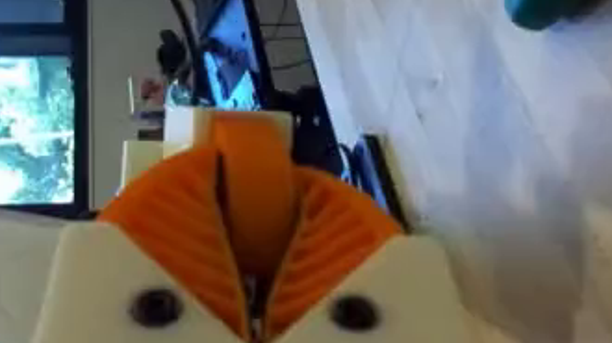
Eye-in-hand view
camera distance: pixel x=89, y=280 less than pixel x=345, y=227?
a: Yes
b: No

a

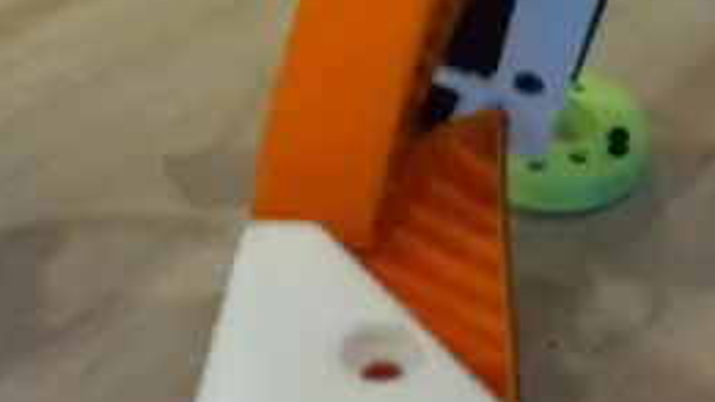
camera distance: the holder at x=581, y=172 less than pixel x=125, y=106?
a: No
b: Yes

b

